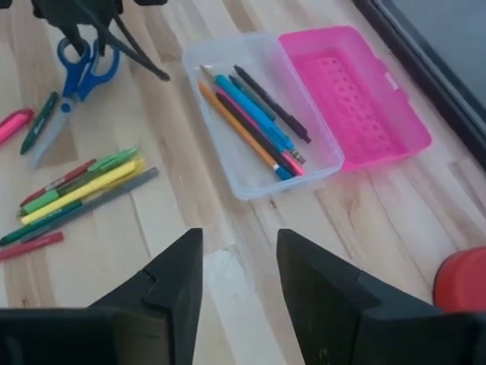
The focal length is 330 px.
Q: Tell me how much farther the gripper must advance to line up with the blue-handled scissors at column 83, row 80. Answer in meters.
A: 0.316m
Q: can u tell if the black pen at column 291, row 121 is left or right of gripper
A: right
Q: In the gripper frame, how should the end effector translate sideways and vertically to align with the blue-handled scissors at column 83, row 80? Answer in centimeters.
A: 16.2cm left, then 3.5cm up
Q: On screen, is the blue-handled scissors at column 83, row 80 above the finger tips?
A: yes
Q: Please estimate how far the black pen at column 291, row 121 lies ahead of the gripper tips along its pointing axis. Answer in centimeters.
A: 31.1cm
